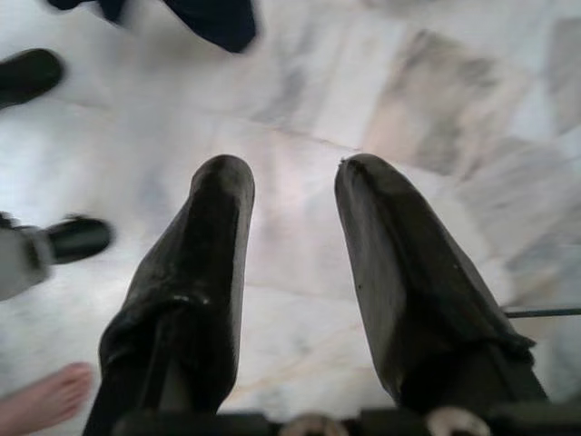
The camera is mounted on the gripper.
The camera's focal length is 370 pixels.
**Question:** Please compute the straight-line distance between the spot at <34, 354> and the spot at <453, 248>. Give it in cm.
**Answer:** about 75.7 cm

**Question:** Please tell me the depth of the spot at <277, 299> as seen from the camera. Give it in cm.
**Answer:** about 74.6 cm

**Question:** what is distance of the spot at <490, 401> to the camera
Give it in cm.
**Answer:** about 6.6 cm

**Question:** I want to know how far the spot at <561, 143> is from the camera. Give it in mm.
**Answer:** about 915 mm

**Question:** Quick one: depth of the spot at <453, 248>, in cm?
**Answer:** about 7.2 cm

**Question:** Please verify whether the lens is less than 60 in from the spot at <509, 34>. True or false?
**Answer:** true

